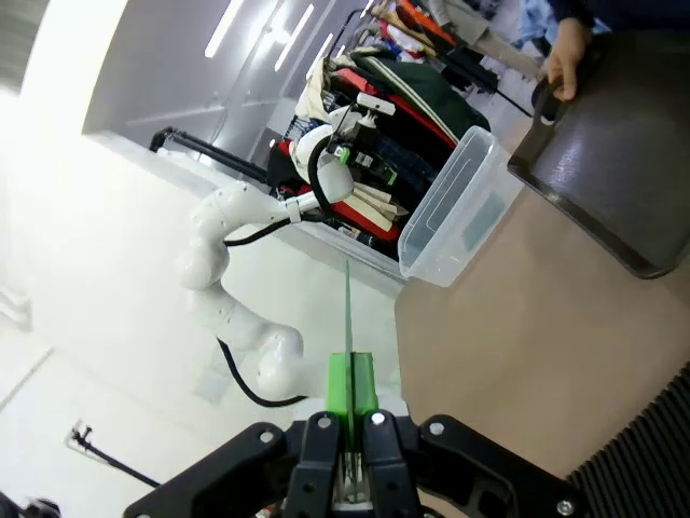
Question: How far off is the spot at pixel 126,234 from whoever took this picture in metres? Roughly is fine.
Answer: 2.0 m.

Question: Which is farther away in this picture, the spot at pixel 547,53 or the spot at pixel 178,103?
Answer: The spot at pixel 178,103.

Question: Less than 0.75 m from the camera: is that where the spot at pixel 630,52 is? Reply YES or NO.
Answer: YES.

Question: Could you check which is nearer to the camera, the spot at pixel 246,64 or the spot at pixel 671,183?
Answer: The spot at pixel 671,183.

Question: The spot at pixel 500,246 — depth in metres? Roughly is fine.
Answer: 0.7 m.

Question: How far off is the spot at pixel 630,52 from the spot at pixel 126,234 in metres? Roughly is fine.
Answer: 2.4 m.

